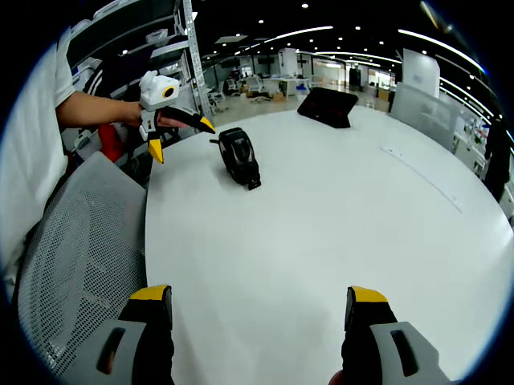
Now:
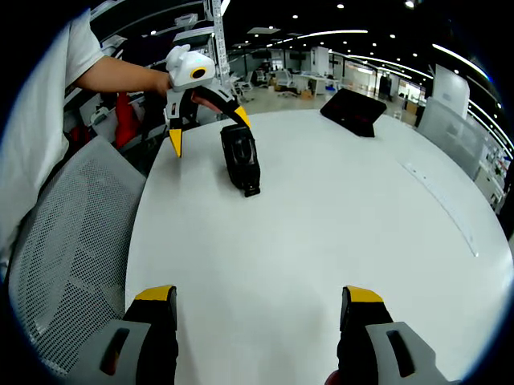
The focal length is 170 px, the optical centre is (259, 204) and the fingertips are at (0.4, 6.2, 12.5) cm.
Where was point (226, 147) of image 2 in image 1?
[226, 148]
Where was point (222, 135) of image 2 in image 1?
[220, 139]
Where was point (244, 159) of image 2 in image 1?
[244, 157]
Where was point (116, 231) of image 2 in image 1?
[124, 244]
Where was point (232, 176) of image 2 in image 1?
[234, 174]
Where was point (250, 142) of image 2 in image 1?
[248, 142]
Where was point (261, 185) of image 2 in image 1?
[261, 179]
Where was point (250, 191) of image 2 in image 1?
[252, 184]
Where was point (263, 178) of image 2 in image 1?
[261, 172]
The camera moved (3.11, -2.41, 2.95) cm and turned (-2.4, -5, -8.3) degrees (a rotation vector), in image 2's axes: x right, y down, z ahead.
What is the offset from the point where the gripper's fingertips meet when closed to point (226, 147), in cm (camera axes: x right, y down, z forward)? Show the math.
In image 1: (226, 148)
Lens distortion: small
With the camera's turn undone = (226, 148) rotated by (2.4, 5, 8.3) degrees = (250, 138)
Parallax in x = 250 − 226 = 24 px
Pixels from centre = 250 − 259 = -9 px
Depth = (focal length × move right − pixels from centre × move ahead) ÷ parallax = (170 × 3.11 − (-9) × 2.95) ÷ 24 = (528.7 − (-26.55)) ÷ 24 = 555.25 ÷ 24 = 23.1 cm
Right of the camera ≈ -4.7 cm
Down from the camera ≈ -8.2 cm
From the fingertips = (right, down, depth) − fingertips = (-4.7, -8.2, 23.1) − (0.4, 6.2, 12.5) = (-5.1, -14.4, 10.6) cm
Between the fingers? no
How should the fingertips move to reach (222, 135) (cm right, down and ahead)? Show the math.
In image 1: (220, 139)
Lens distortion: small
With the camera's turn undone = (220, 139) rotated by (2.4, 5, 8.3) degrees = (245, 128)
Parallax in x = 245 − 222 = 23 px
Pixels from centre = 245 − 259 = -14 px
Depth = (focal length × move right − pixels from centre × move ahead) ÷ parallax = (170 × 3.11 − (-14) × 2.95) ÷ 23 = (528.7 − (-41.3)) ÷ 23 = 570 ÷ 23 = 24.8 cm
Right of the camera ≈ -5.9 cm
Down from the camera ≈ -10.9 cm
From the fingertips = (right, down, depth) − fingertips = (-5.9, -10.9, 24.8) − (0.4, 6.2, 12.5) = (-6.3, -17.1, 12.3) cm
Between the fingers? no
